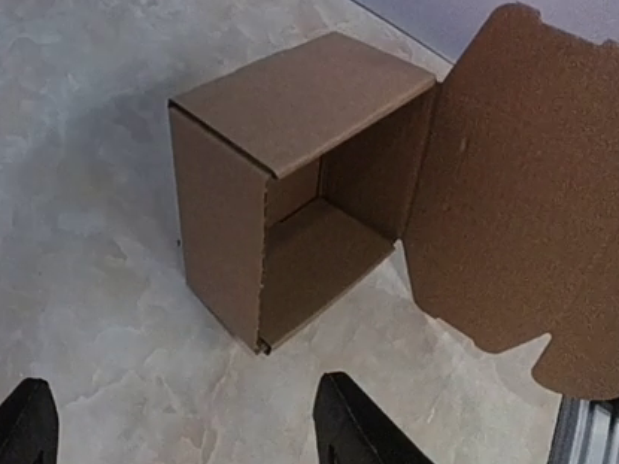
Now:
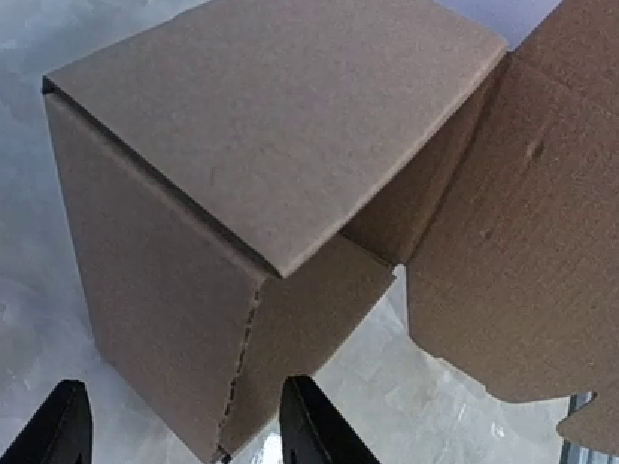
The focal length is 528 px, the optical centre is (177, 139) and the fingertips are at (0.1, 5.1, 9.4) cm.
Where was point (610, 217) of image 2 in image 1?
[521, 186]
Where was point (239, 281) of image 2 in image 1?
[257, 180]
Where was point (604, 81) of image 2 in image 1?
[498, 95]
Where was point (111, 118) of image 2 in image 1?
[205, 118]
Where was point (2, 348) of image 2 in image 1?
[123, 283]
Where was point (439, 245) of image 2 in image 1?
[419, 220]
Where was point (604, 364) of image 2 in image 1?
[549, 305]
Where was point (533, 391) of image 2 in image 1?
[507, 338]
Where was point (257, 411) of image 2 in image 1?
[290, 315]
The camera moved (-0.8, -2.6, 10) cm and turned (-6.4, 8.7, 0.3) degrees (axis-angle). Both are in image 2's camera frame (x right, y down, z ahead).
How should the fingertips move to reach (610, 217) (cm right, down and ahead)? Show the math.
In image 1: (521, 186)
Lens distortion: too large to triangulate
Depth ≈ 11.5 cm
Right of the camera ≈ 12.5 cm
Down from the camera ≈ 2.2 cm
From the fingertips = (right, down, depth) − fingertips = (12.5, 2.2, 11.5) − (0.1, 5.1, 9.4) = (12.4, -2.9, 2.1) cm
Between the fingers? no
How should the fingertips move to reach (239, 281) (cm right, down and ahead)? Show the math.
In image 1: (257, 180)
Lens distortion: small
With the camera's turn undone = (257, 180) rotated by (6.4, -8.7, -0.3) degrees = (176, 120)
Disparity in y = 120 − 281 = -161 px
Pixels from centre = 120 − 139 = -19 px
Depth = (focal length × move down − pixels from centre × move ahead) ÷ disparity = (528 × (-2.6) − (-19) × 10) ÷ (-161) = (-1372.8 − (-190)) ÷ (-161) = -1182.8 ÷ (-161) = 7.3 cm
Right of the camera = (x − centre x) × depth ÷ focal length = (239 − 177) × 7.3 ÷ 528 = 0.9 cm
Down from the camera = (y − centre y) × depth ÷ focal length = (281 − 139) × 7.3 ÷ 528 = 2.0 cm
From the fingertips = (right, down, depth) − fingertips = (0.9, 2.0, 7.3) − (0.1, 5.1, 9.4) = (0.8, -3.1, -2.1) cm
Between the fingers? no
